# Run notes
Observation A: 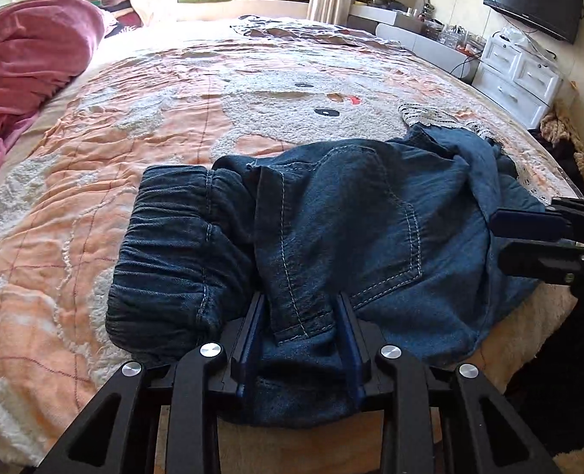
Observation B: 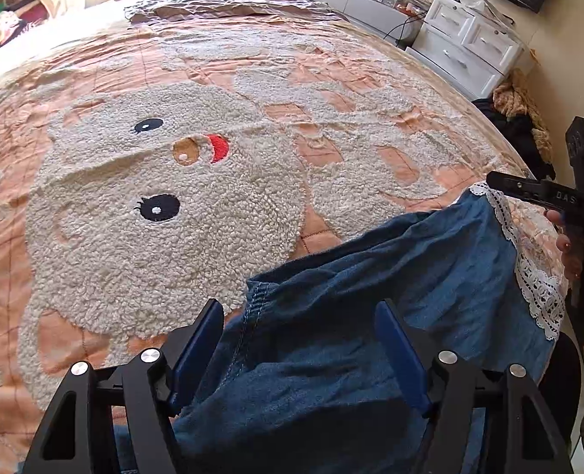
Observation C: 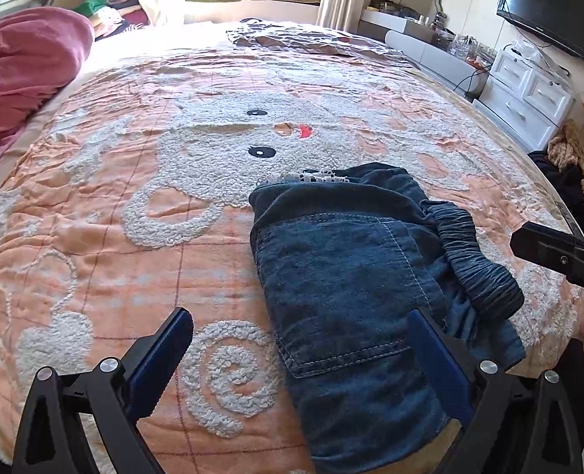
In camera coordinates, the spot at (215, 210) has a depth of 22.7 centimeters.
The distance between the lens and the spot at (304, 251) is 15.8 centimeters.
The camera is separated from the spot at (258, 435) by 11.8 centimeters.
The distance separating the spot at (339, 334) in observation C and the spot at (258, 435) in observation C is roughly 7.8 centimeters.
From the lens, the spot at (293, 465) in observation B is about 8.0 centimeters away.
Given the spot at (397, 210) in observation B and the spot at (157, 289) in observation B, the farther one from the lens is the spot at (397, 210) in observation B.
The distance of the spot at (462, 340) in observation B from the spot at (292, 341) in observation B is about 11.0 centimeters.
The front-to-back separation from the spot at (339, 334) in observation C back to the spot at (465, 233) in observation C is 3.5 centimeters.
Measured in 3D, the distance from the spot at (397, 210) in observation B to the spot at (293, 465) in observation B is 21.0 centimeters.
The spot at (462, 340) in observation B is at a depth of 13.4 centimeters.
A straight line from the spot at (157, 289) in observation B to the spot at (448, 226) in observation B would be 22.0 centimeters long.
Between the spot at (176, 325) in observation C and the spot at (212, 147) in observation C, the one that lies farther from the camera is the spot at (212, 147) in observation C.
